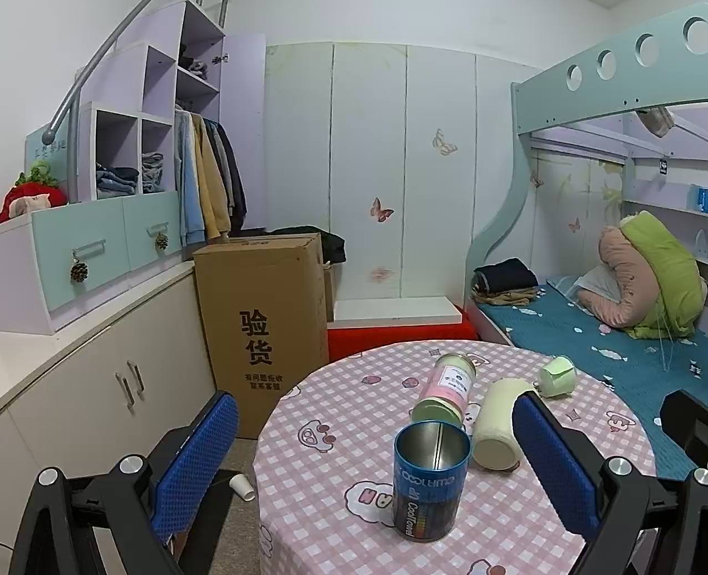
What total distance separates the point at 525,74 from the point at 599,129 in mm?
594

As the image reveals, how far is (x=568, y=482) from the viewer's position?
6.3 cm

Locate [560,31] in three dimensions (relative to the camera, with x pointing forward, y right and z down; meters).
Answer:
(1.455, 1.294, -1.683)

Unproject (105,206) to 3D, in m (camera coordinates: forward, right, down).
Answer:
(0.781, -0.717, -0.239)

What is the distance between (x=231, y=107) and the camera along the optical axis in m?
1.57

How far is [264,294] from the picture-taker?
3.890 ft

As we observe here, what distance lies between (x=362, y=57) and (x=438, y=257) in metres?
1.22

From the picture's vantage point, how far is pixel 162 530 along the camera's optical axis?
0.06 metres

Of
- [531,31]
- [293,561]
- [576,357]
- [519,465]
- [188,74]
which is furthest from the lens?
[531,31]

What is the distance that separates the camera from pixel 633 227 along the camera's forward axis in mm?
1285

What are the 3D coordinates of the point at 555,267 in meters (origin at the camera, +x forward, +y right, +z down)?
(1.895, 1.261, -0.137)

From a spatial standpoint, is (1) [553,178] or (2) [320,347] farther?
(1) [553,178]

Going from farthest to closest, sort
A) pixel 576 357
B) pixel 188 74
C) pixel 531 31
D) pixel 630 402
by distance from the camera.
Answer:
pixel 531 31, pixel 188 74, pixel 576 357, pixel 630 402

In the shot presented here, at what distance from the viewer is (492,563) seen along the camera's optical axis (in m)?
0.22

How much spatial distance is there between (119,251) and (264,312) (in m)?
0.56

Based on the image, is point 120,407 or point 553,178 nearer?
point 120,407

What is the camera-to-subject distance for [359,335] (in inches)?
63.49

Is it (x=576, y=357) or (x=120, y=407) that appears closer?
(x=120, y=407)

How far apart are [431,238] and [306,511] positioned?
1710 mm

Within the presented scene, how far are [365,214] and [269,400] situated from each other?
3.529 ft

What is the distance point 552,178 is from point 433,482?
6.698 ft

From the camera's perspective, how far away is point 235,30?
4.904 feet

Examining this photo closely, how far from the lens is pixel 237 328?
4.037 ft
